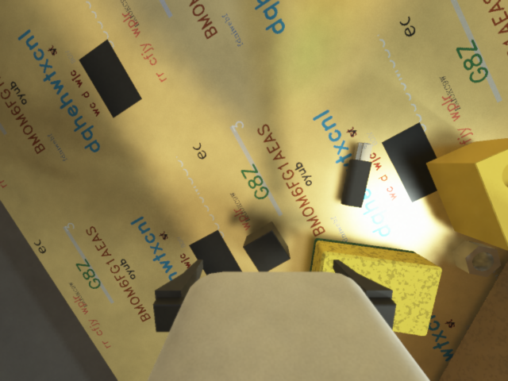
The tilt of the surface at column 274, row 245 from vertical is 90 deg.
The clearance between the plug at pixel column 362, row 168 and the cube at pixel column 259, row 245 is 6.3 cm.
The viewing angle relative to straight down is 8 deg.
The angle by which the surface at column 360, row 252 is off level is 89 deg.
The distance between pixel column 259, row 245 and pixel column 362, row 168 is 10.9 cm.
